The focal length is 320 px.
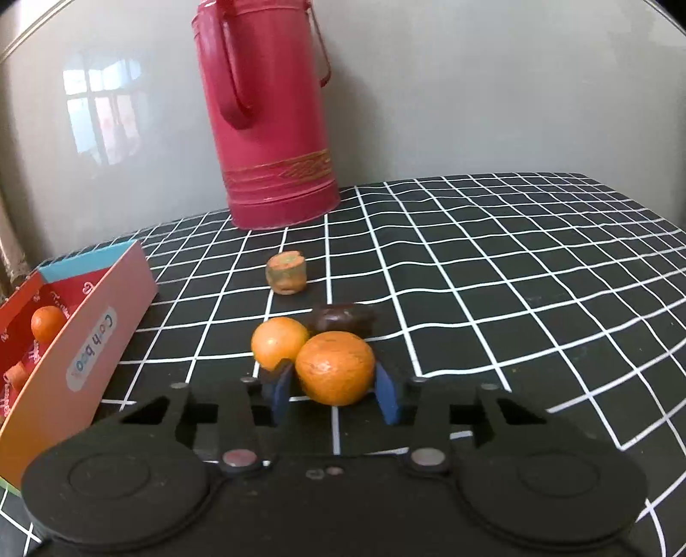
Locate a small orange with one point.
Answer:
(47, 322)

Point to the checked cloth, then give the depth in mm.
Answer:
[493, 279], 225 mm

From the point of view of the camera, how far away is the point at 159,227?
458mm

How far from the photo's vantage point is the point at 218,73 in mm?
241

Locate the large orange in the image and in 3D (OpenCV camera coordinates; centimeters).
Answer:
(335, 367), at (0.0, 3.2, 13.1)

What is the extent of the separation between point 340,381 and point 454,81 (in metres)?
0.489

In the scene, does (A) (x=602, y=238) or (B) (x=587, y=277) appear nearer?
(B) (x=587, y=277)

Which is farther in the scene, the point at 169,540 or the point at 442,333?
the point at 442,333

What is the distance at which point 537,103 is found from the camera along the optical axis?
40.4 cm

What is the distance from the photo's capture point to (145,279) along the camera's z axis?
25.6 centimetres

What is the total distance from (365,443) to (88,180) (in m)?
0.625

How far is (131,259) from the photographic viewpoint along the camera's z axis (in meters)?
0.233

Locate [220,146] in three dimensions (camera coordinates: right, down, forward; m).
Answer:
(-0.138, -0.172, 0.334)

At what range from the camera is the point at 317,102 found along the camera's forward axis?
12.95 inches

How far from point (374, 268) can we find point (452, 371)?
12.0 cm

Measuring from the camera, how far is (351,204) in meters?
0.394

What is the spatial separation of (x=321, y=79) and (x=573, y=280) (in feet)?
1.284

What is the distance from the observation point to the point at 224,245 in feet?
1.138

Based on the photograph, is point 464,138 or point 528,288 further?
point 464,138

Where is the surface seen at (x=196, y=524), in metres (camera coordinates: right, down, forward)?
(-0.024, 0.040, 0.040)
